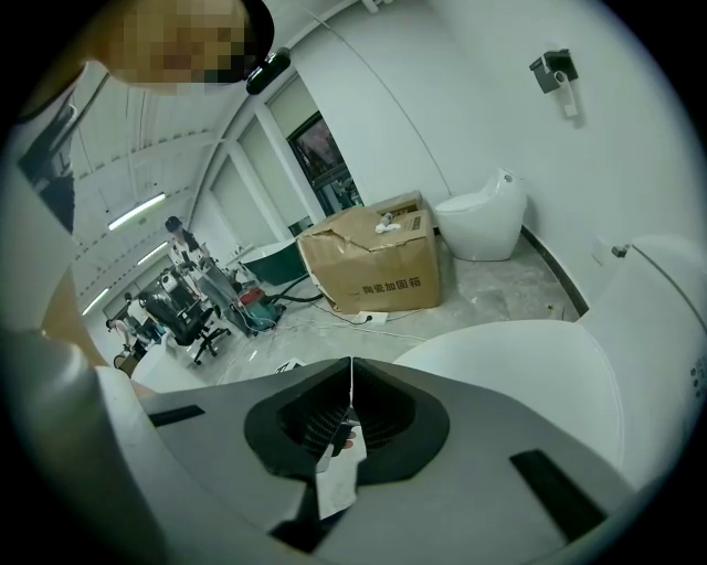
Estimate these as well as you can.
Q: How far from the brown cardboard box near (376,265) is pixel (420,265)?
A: 23.5 cm.
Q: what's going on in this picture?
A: a fisheye view from a gripper shows a white workshop-like room with white toilets, a big battered box on the floor, an office chair and a few people in the background.
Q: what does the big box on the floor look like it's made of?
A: cardboard
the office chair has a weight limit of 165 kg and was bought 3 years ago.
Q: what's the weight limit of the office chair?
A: 165 kg
